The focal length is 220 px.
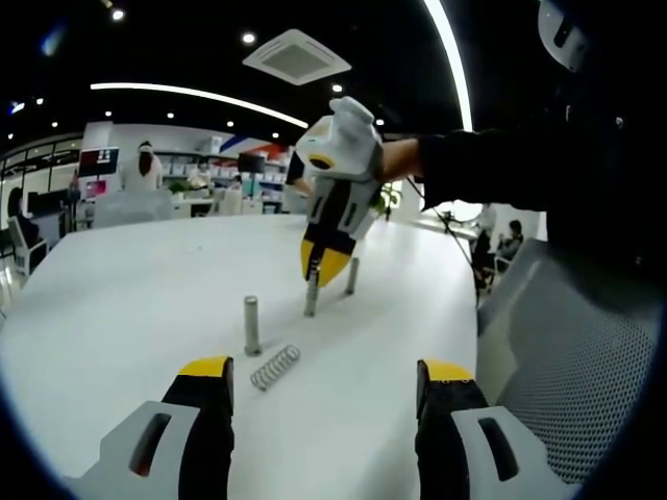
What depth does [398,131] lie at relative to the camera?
13.114 feet

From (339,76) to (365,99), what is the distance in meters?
0.727

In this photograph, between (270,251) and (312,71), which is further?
(312,71)

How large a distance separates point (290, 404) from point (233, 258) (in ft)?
1.234

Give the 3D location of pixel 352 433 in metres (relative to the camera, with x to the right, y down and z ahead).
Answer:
(0.015, 0.122, 0.116)

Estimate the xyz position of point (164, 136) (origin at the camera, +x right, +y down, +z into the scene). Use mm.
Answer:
(-3471, -2518, 3084)

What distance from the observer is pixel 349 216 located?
0.236 meters

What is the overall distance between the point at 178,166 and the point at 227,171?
112.5 cm

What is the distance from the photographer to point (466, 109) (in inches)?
87.01

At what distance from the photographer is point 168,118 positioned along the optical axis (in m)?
2.934

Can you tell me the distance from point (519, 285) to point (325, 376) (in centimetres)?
31.5

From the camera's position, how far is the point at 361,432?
118 millimetres

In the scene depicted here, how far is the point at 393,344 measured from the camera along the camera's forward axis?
0.756ft

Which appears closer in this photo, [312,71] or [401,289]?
[401,289]

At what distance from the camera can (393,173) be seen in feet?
0.785

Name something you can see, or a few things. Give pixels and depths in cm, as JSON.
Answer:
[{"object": "loose spring", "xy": [276, 367], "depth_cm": 17.3}, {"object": "bare pin", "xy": [251, 326], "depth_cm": 17.6}]

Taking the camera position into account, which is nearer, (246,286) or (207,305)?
(207,305)

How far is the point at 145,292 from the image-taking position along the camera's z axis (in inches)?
9.35
